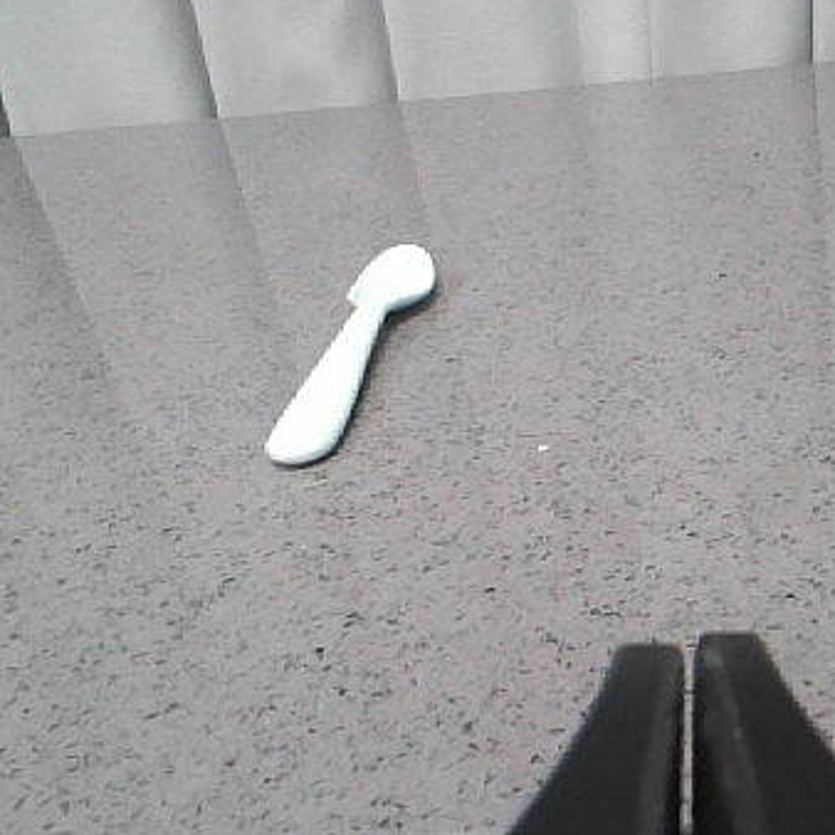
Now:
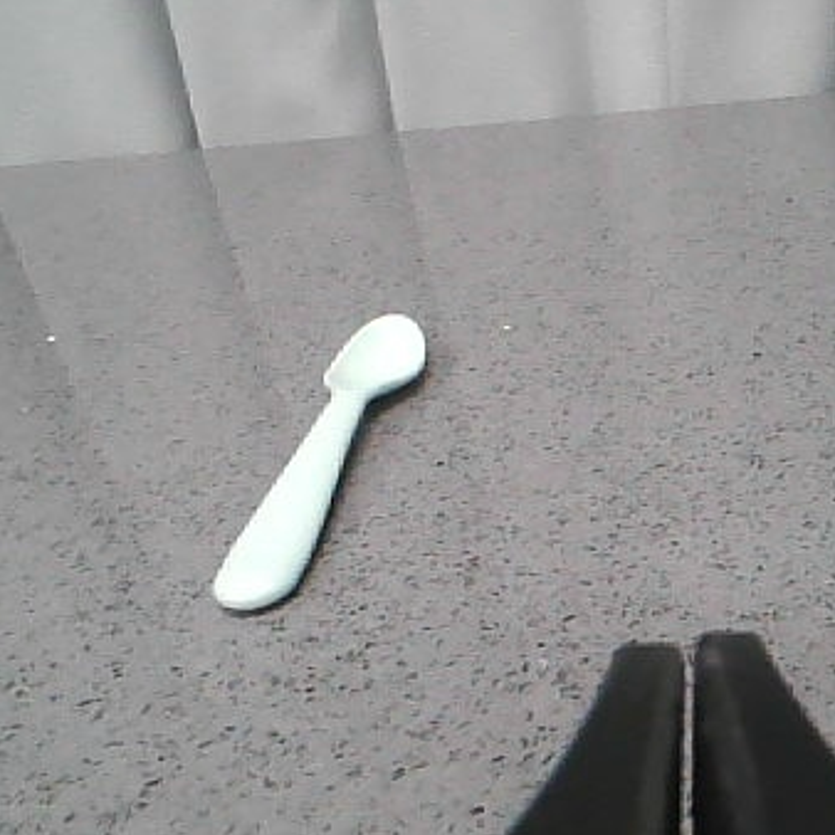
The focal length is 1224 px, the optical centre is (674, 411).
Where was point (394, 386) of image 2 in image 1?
[409, 302]
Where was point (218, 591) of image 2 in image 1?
[270, 451]
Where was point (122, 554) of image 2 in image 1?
[184, 429]
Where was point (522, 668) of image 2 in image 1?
[523, 499]
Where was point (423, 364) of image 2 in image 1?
[433, 285]
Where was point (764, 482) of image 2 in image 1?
[725, 368]
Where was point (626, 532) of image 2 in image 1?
[608, 405]
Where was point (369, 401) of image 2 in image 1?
[388, 313]
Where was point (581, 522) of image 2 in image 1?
[571, 399]
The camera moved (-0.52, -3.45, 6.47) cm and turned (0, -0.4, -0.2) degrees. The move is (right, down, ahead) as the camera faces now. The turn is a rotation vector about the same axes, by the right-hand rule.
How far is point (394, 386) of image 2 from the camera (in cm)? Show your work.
In image 1: (409, 302)
Lens distortion: small
Corrected for the turn = (409, 302) rotated by (0, 0.4, 0.2) degrees = (418, 301)
Shift in y = 301 - 386 = -85 px
Pixels from centre = 301 - 411 = -110 px
Depth = (focal length × move down - pixels from centre × move ahead) / shift = (1224 × (-3.45) - (-110) × 6.47) / (-85) = (-4222.8 - (-711.7)) / (-85) = -3511.1 / (-85) = 41.3 cm
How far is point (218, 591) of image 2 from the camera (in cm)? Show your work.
In image 1: (270, 451)
Lens distortion: small
Corrected for the turn = (270, 451) rotated by (0, 0.4, 0.2) degrees = (279, 450)
Shift in y = 450 - 591 = -141 px
Pixels from centre = 450 - 411 = 39 px
Depth = (focal length × move down - pixels from centre × move ahead) / shift = (1224 × (-3.45) - 39 × 6.47) / (-141) = (-4222.8 - 252.33) / (-141) = -4475.13 / (-141) = 31.7 cm
